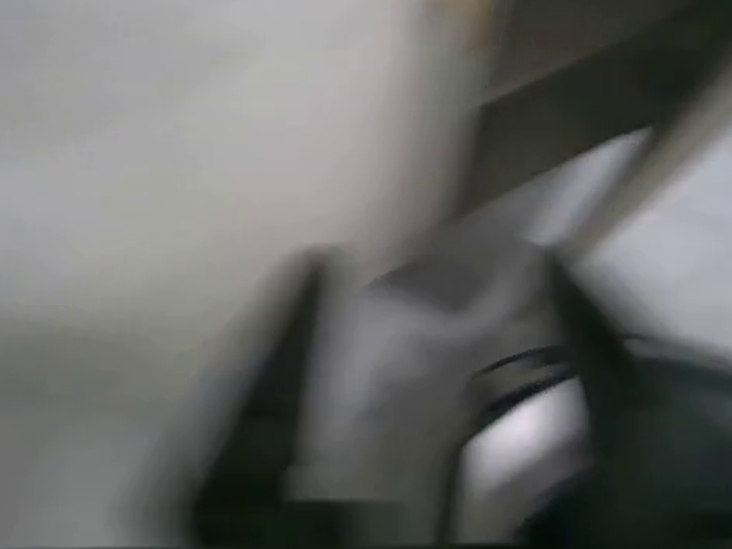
A string stretched from the spot at column 35, row 35 to the spot at column 183, row 257 would measure twenty-one centimetres.
The distance from the camera to the spot at column 16, row 111 comes out to twenty-two centimetres.
The distance from the camera to the spot at column 427, row 74 comes out to thirty-three centimetres.
Looking through the camera, the spot at column 183, row 257 is about thirty-eight centimetres away.
The picture puts the spot at column 723, row 332 at a depth of seventy-eight centimetres.
Of the spot at column 404, row 513 and the spot at column 91, row 41, the more distant from the viewpoint is the spot at column 404, row 513.
In this image, the depth of the spot at column 35, row 35 is roughly nineteen centimetres.
